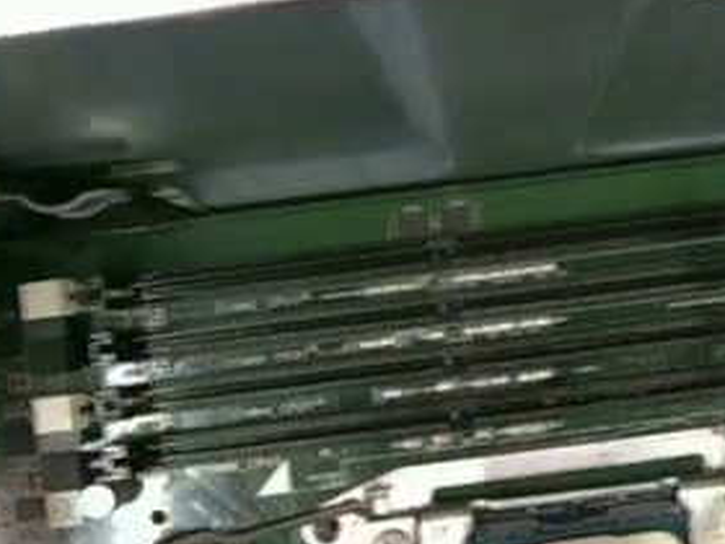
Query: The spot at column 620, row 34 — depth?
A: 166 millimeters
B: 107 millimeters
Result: B: 107 millimeters
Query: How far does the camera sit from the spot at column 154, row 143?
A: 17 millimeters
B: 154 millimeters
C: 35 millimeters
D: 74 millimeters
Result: B: 154 millimeters
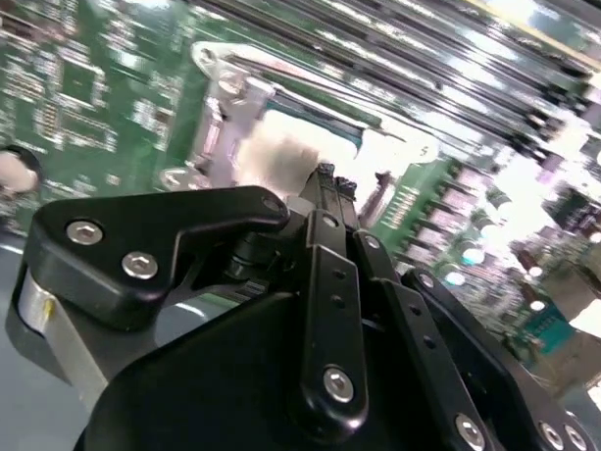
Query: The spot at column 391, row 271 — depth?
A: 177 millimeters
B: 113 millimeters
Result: B: 113 millimeters
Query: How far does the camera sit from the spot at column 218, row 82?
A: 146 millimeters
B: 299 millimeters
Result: A: 146 millimeters
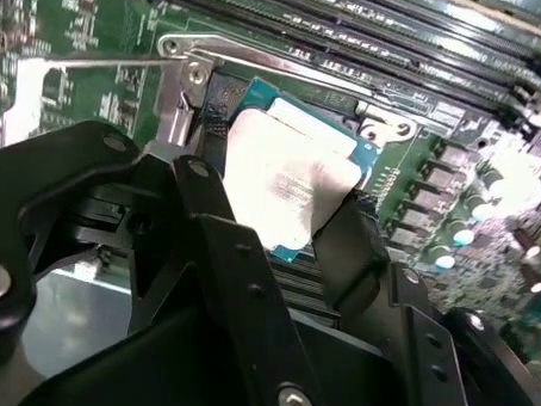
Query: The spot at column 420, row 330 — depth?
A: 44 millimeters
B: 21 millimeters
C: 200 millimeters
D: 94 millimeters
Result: D: 94 millimeters
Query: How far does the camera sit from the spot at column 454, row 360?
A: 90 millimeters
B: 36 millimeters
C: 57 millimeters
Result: A: 90 millimeters
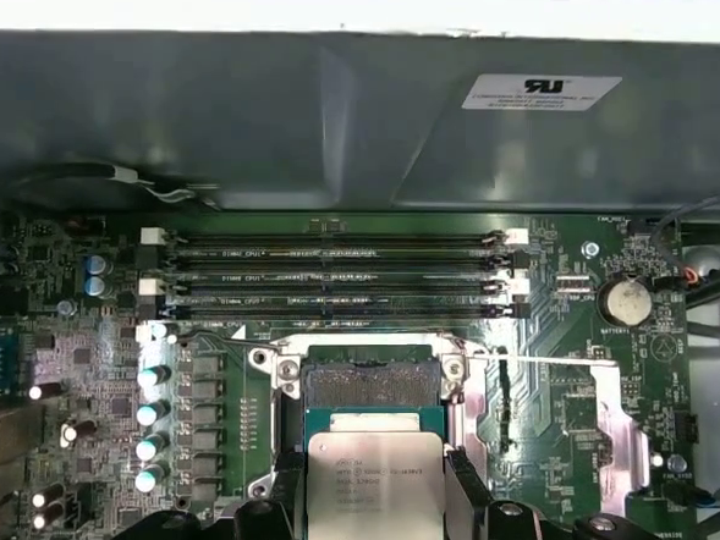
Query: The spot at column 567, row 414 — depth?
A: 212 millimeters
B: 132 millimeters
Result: A: 212 millimeters
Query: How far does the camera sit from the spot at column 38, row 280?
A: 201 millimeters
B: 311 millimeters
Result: A: 201 millimeters
